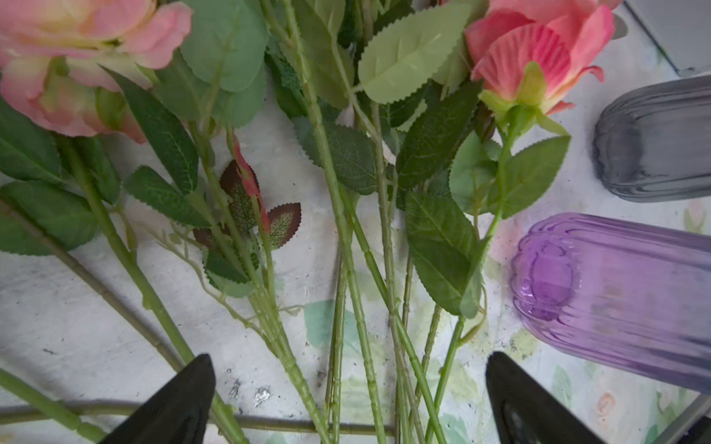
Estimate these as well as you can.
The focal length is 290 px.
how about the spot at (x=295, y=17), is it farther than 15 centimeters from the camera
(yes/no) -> no
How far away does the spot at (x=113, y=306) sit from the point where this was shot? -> approx. 14 centimeters
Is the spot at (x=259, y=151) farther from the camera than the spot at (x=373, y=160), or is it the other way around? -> the spot at (x=259, y=151)
